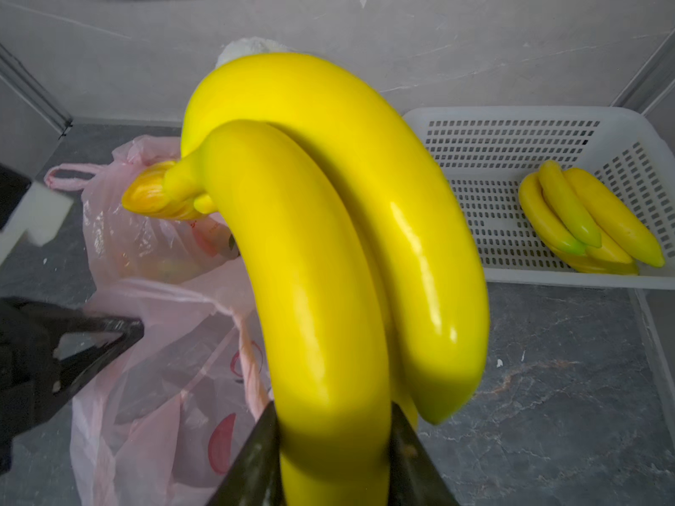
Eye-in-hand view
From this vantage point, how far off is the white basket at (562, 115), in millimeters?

Roughly 427 millimeters.

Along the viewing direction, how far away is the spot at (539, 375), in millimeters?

Roughly 365 millimeters.

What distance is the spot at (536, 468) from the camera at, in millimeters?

Roughly 325 millimeters.

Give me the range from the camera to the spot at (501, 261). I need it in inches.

Roughly 17.0 inches.

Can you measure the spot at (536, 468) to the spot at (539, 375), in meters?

Roughly 0.098 meters.

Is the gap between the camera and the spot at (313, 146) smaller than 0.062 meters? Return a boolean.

False

